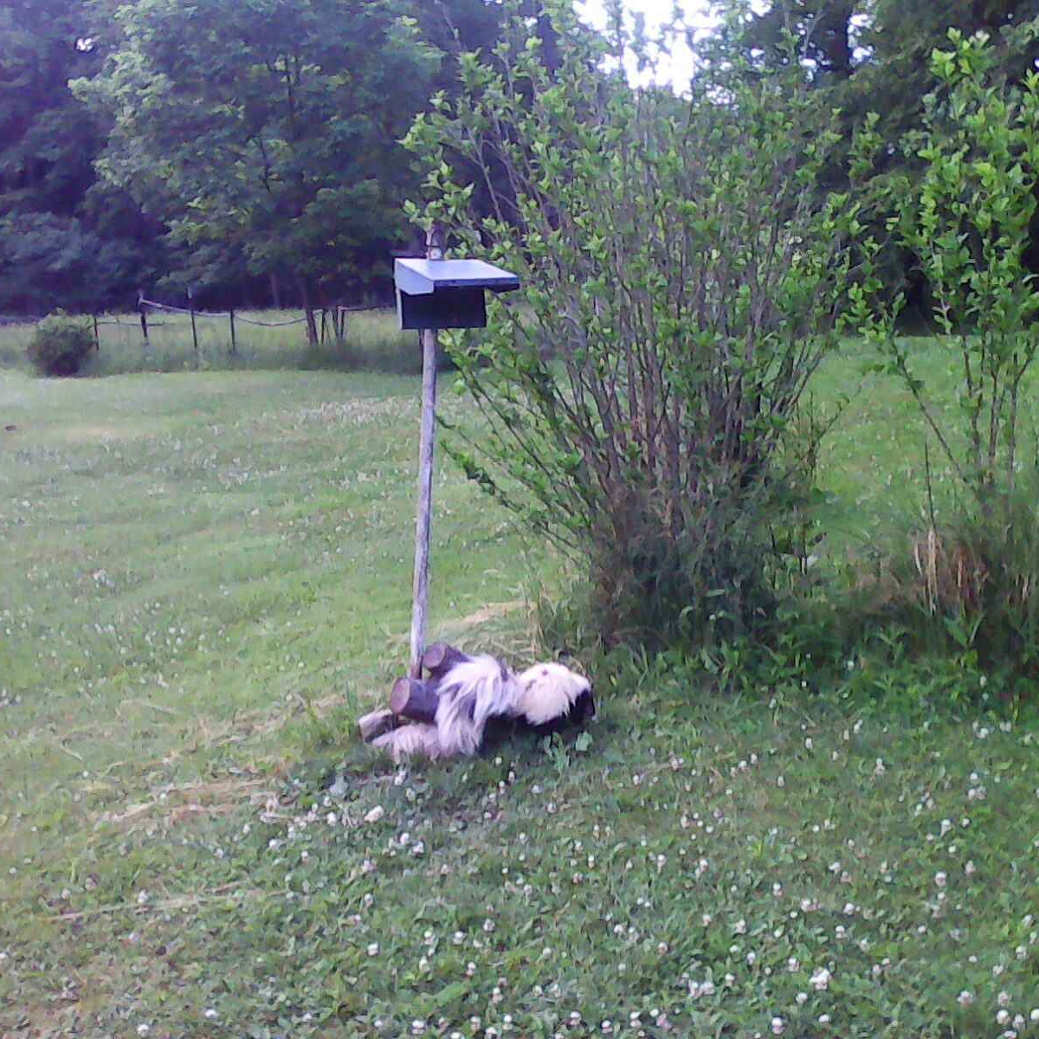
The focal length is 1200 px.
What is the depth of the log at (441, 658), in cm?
478.1
